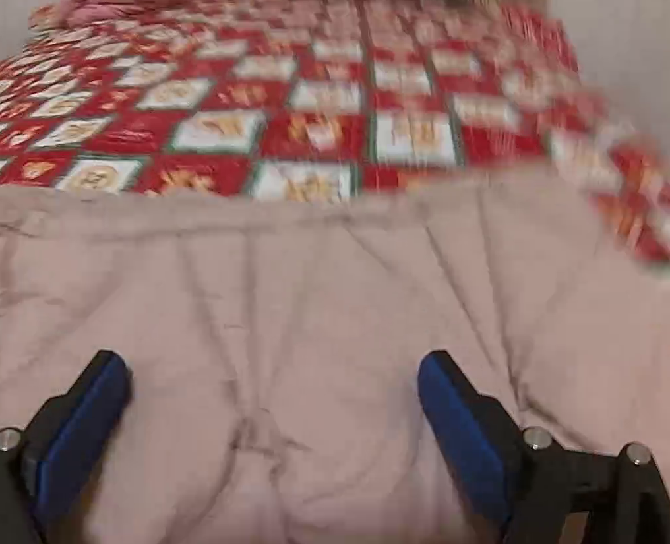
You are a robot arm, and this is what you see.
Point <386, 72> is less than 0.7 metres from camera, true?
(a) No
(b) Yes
b
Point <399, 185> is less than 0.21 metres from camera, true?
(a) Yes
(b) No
b
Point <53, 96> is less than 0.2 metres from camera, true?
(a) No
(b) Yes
a
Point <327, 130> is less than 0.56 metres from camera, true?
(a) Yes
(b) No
a
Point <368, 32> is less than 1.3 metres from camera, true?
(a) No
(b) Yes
b
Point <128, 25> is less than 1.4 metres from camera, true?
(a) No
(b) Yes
b
